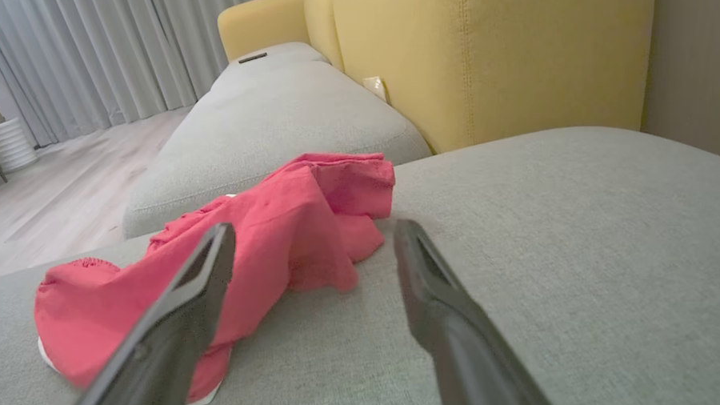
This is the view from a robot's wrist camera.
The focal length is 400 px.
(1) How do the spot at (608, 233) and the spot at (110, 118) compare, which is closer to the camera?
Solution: The spot at (608, 233)
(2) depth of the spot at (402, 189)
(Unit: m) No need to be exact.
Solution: 0.4 meters
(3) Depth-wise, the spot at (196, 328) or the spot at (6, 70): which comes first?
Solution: The spot at (196, 328)
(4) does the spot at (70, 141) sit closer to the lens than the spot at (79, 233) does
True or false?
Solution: False
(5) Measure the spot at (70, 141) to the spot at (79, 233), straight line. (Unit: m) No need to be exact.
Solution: 2.5 meters
